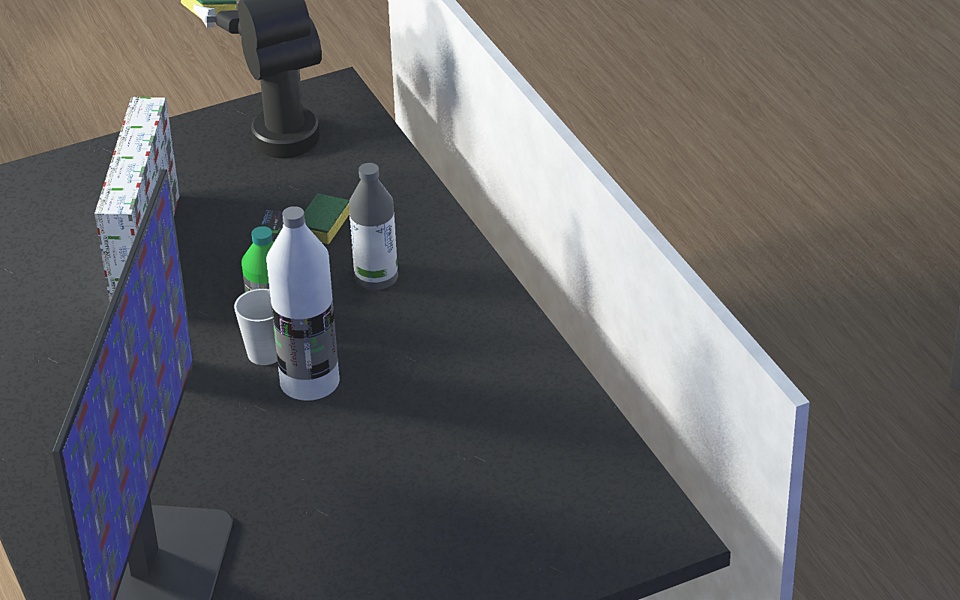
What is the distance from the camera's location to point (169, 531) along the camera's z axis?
3102mm

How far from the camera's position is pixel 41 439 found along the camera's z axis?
326.6 centimetres

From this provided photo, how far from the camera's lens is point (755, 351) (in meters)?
3.012

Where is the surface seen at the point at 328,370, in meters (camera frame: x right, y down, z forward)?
(-0.220, 0.103, 3.300)

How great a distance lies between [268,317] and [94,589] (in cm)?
74.6

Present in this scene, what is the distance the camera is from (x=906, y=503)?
158.85 inches

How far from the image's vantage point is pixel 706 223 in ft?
15.350

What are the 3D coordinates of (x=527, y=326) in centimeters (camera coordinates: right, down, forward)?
(7.2, 4.0, 343.3)

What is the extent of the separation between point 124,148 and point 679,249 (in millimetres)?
1484

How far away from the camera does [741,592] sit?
3277mm

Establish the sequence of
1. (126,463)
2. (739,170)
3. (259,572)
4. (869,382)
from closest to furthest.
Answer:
(126,463) < (259,572) < (869,382) < (739,170)

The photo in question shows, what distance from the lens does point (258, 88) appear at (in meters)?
5.104

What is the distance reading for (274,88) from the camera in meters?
3.723

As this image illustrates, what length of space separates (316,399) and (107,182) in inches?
18.30

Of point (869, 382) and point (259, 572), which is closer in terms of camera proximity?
point (259, 572)

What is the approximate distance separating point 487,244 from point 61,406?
723 millimetres

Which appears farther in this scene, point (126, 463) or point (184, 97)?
point (184, 97)
